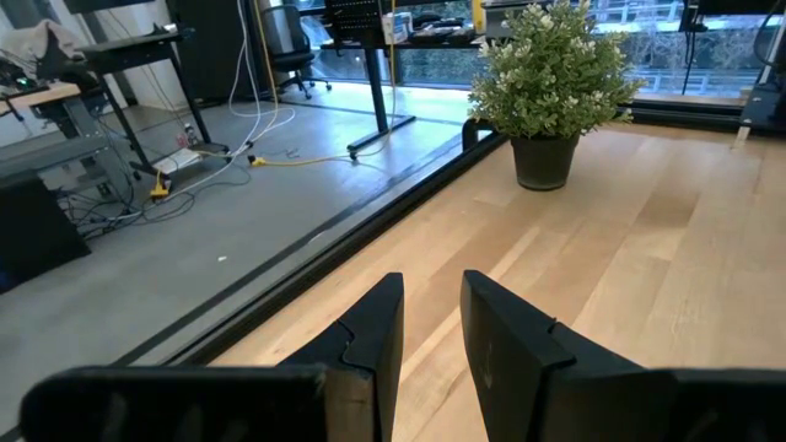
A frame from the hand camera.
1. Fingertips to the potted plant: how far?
The potted plant is located 15.5in from the end effector's fingertips.
